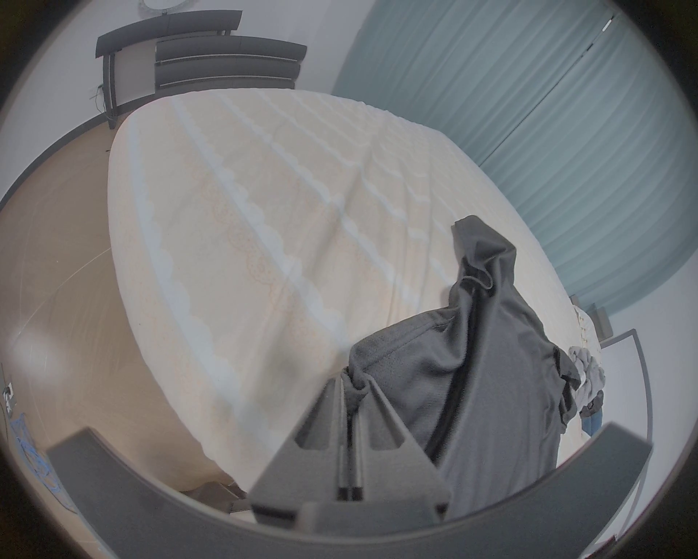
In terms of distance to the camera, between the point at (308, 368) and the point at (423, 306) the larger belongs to the point at (423, 306).
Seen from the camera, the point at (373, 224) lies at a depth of 18.9 centimetres.
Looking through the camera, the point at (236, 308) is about 10.5 centimetres away.
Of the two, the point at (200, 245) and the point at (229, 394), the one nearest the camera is the point at (229, 394).
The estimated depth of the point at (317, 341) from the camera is 11.7 centimetres.
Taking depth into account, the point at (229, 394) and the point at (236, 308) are 5.1 centimetres apart.
